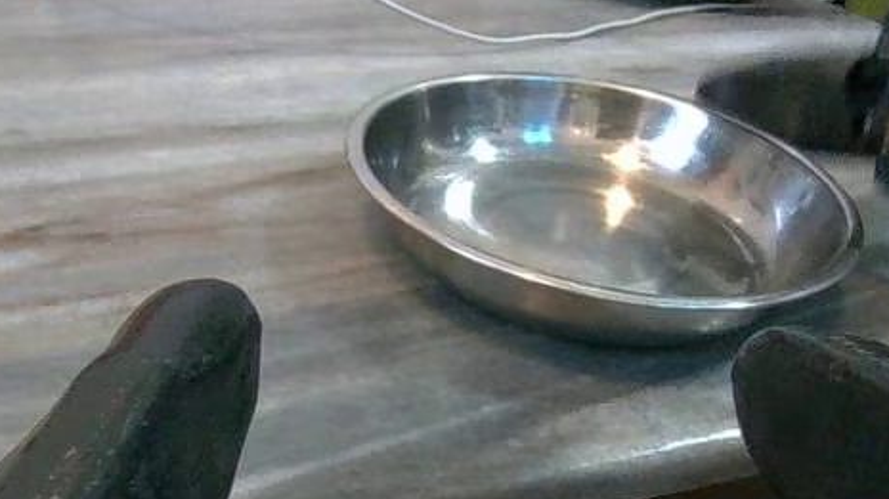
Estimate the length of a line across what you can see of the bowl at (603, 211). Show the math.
True size ≈ 13.9 cm
Opposite edges: (351, 161), (855, 262)
Size in the image = √((855 − 351)² + (262 − 161)²) = 514 px
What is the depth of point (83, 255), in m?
0.220
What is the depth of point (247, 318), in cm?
9.6
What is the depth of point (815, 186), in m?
0.245
